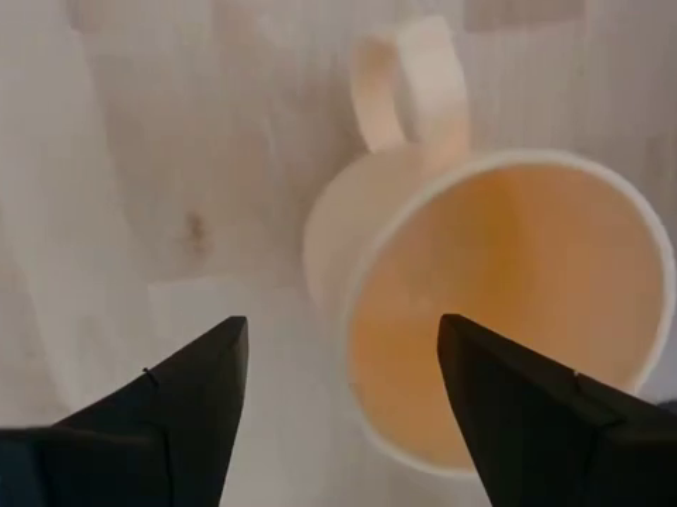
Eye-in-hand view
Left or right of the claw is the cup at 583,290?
It's right for the cup at 583,290.
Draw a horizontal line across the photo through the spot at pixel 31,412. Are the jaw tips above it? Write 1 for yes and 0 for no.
1.
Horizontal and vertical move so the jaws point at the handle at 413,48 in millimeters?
The move is 15 millimetres to the right and 63 millimetres up.
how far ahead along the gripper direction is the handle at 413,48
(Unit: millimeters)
About 14 millimetres along the axis.
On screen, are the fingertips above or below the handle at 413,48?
The fingertips appear below the handle at 413,48 in the shot.
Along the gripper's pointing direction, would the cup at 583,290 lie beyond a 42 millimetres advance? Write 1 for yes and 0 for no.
0
